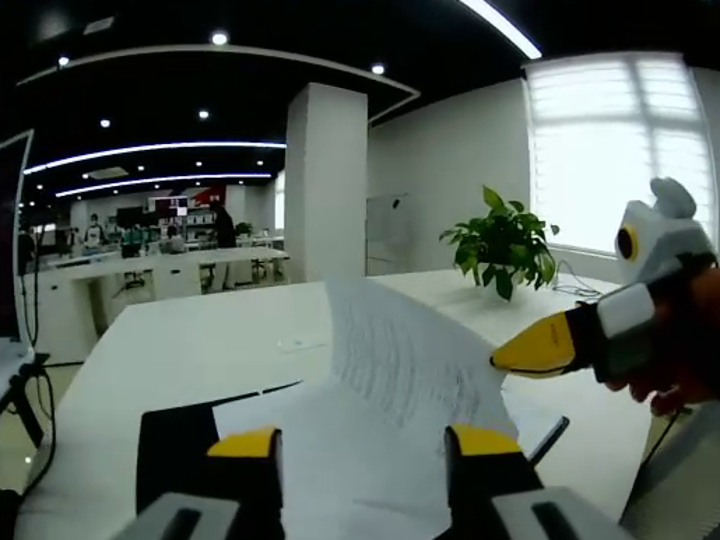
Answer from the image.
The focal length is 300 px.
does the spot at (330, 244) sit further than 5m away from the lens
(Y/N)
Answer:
N
